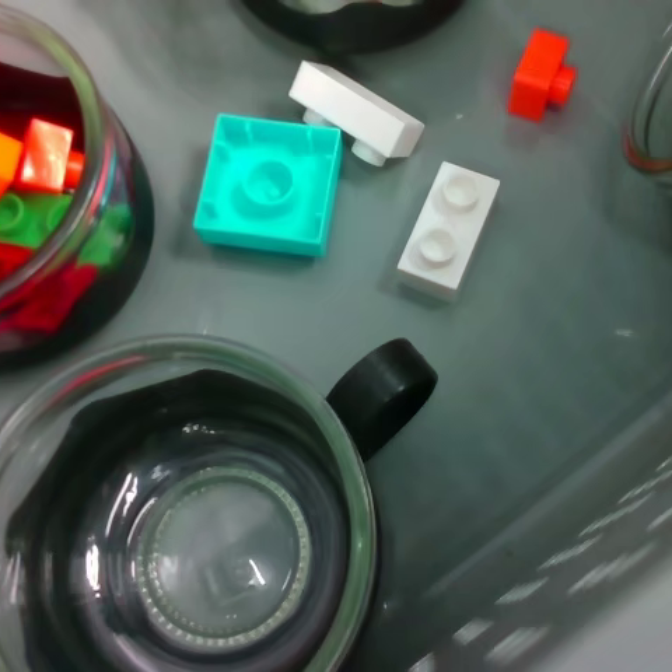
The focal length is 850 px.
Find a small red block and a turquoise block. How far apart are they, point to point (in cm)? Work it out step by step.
Small red block: at (538, 73), depth ≈ 21.4 cm
Turquoise block: at (268, 186), depth ≈ 21.4 cm
Difference across the image ≈ 7.3 cm
Depth difference = 21.4 - 21.4 = 0.0 cm
Total distance = √(difference across the image² + depth difference²) = √(7.3² + 0.0²) = 7.3 cm
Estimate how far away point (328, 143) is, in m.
0.215
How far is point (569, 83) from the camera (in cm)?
21.6
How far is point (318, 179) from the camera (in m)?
0.213
